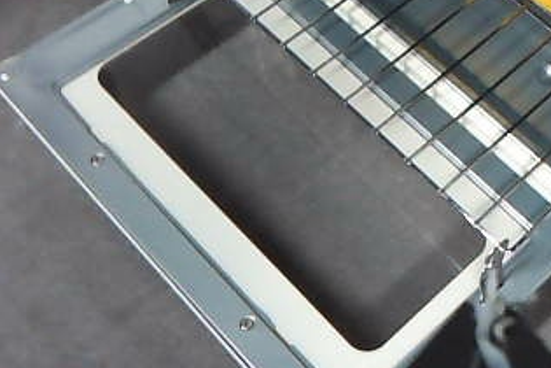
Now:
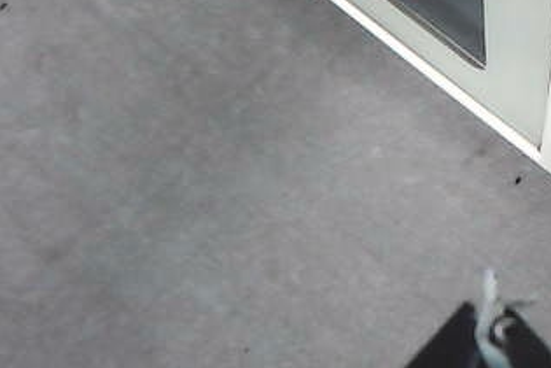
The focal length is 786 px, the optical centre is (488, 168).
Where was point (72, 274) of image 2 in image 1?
[136, 334]
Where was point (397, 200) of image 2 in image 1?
[446, 284]
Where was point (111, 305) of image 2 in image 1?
[171, 366]
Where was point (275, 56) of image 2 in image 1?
[339, 144]
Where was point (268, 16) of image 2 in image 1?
[335, 107]
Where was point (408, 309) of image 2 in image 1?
out of view
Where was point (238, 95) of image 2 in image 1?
[304, 177]
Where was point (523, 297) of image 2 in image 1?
out of view
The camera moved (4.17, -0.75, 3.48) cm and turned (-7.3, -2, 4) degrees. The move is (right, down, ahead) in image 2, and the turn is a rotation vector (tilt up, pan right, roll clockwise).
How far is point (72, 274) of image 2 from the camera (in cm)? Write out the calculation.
Same point in image 1: (136, 334)
Lens distortion: small
With the camera's turn undone = (136, 334) rotated by (7.3, 2, -4) degrees = (184, 252)
Parallax in x = 184 - 72 = 112 px
Pixels from centre = 184 - 488 = -304 px
Depth = (focal length · move right - pixels from centre · move ahead) / parallax = (786 · 4.17 - (-304) · 3.48) / 112 = (3277.62 - (-1057.92)) / 112 = 4335.54 / 112 = 38.7 cm
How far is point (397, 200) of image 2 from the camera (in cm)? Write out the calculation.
Same point in image 1: (446, 284)
Lens distortion: small
With the camera's turn undone = (446, 284) rotated by (7.3, 2, -4) degrees = (478, 185)
Parallax in x = 478 - 397 = 81 px
Pixels from centre = 478 - 488 = -10 px
Depth = (focal length · move right - pixels from centre · move ahead) / parallax = (786 · 4.17 - (-10) · 3.48) / 81 = (3277.62 - (-34.8)) / 81 = 3312.42 / 81 = 40.9 cm
